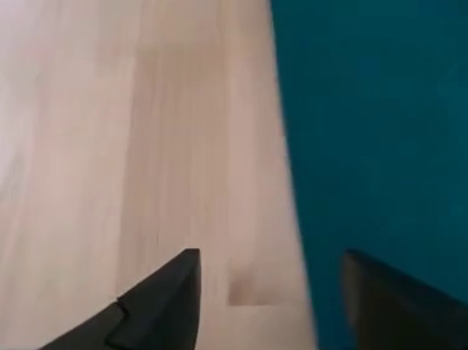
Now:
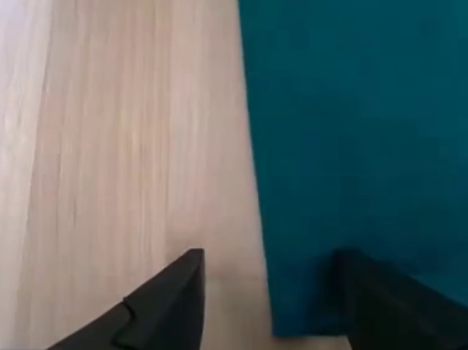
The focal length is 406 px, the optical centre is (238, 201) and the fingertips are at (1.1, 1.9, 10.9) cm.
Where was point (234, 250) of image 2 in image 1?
[282, 281]
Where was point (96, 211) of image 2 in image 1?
[173, 249]
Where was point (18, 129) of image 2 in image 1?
[109, 183]
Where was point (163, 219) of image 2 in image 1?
[225, 257]
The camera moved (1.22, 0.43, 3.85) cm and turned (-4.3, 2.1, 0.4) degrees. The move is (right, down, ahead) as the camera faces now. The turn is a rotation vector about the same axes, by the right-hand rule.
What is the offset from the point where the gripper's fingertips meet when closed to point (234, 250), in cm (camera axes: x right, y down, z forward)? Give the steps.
In image 1: (282, 281)
Lens distortion: small
Without the rotation = (282, 281) rotated by (4.3, -2.1, -0.4) degrees = (267, 249)
Shift in x = 267 - 234 = 33 px
Pixels from centre = 267 - 238 = 29 px
Depth = (focal length × move right - pixels from centre × move ahead) / shift = (406 × 1.22 - 29 × 3.85) / 33 = (495.32 - 111.65) / 33 = 383.67 / 33 = 11.6 cm
Right of the camera = (x - centre x) × depth / focal length = (234 - 238) × 11.6 / 406 = -0.1 cm
Down from the camera = (y - centre y) × depth / focal length = (250 - 201) × 11.6 / 406 = 1.4 cm
Offset = (right, down, depth) - fingertips = (-0.1, 1.4, 11.6) - (1.1, 1.9, 10.9) = (-1.2, -0.5, 0.7) cm
Between the fingers? maybe
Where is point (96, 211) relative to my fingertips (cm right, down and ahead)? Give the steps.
In image 1: (173, 249)
Lens distortion: small
Without the rotation = (173, 249) rotated by (4.3, -2.1, -0.4) degrees = (158, 219)
Shift in x = 158 - 96 = 62 px
Pixels from centre = 158 - 238 = -80 px
Depth = (focal length × move right - pixels from centre × move ahead) / shift = (406 × 1.22 - (-80) × 3.85) / 62 = (495.32 - (-308)) / 62 = 803.32 / 62 = 13.0 cm
Right of the camera = (x - centre x) × depth / focal length = (96 - 238) × 13.0 / 406 = -4.5 cm
Down from the camera = (y - centre y) × depth / focal length = (211 - 201) × 13.0 / 406 = 0.3 cm
Offset = (right, down, depth) - fingertips = (-4.5, 0.3, 13.0) - (1.1, 1.9, 10.9) = (-5.6, -1.6, 2.1) cm
Between the fingers? no
